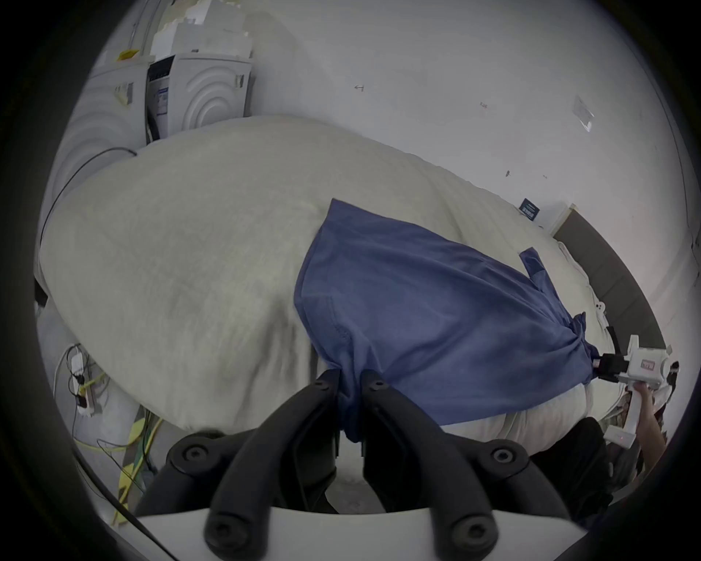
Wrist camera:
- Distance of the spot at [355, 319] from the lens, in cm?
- 17.4 cm.
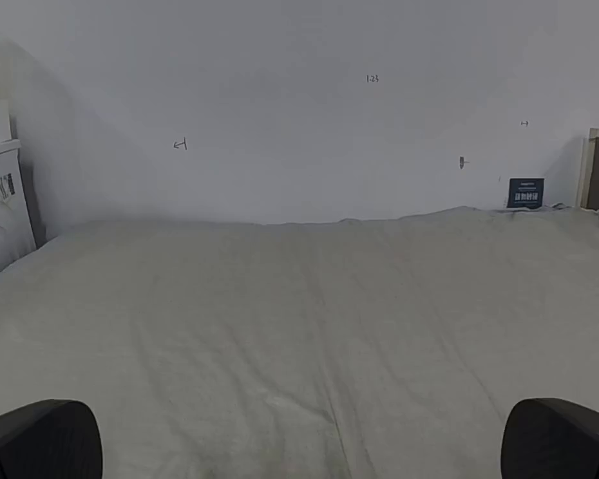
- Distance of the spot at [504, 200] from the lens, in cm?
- 128.2 cm.
